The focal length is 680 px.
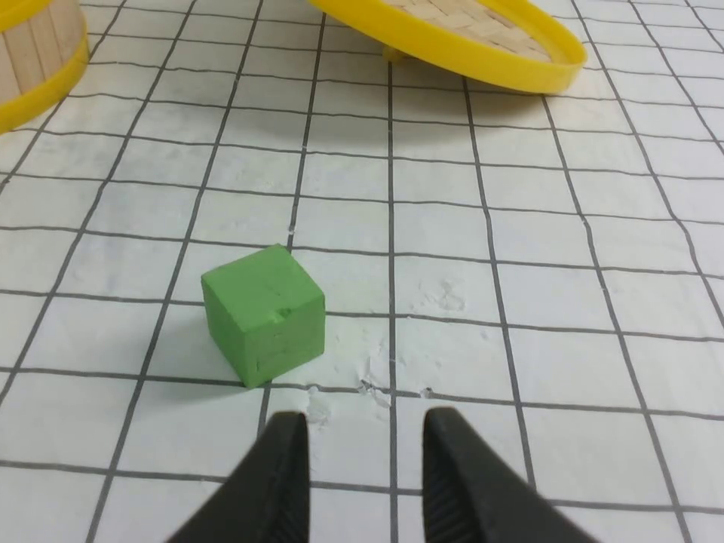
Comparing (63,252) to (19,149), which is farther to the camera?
(19,149)

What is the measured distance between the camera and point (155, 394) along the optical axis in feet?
0.830

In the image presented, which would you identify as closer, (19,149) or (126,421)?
(126,421)

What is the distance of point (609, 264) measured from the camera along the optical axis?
326 mm

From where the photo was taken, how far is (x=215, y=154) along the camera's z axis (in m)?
0.370

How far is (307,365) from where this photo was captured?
0.268 metres

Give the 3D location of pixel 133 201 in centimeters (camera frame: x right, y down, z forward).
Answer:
(-11.3, -3.5, 33.6)

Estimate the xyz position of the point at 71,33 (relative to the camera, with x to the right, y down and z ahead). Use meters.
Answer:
(-0.172, -0.141, 0.402)

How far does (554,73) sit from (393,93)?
0.098m

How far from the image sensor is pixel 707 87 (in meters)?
0.462

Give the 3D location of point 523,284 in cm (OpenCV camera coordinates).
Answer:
(7.2, 0.6, 31.1)

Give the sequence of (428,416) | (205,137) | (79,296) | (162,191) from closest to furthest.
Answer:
1. (428,416)
2. (79,296)
3. (162,191)
4. (205,137)

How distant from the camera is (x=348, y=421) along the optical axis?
0.822ft

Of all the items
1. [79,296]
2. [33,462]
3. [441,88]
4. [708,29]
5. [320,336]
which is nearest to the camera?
[33,462]

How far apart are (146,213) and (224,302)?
0.364 feet

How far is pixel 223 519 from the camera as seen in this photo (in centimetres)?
8.0

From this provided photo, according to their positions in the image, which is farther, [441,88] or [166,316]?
[441,88]

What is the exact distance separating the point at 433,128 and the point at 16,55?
9.09 inches

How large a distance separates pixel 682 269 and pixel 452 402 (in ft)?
0.467

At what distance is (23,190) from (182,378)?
5.89 inches

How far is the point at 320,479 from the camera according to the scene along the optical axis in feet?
0.762

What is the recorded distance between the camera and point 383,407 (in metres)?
0.256

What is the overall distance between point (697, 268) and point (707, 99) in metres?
0.176
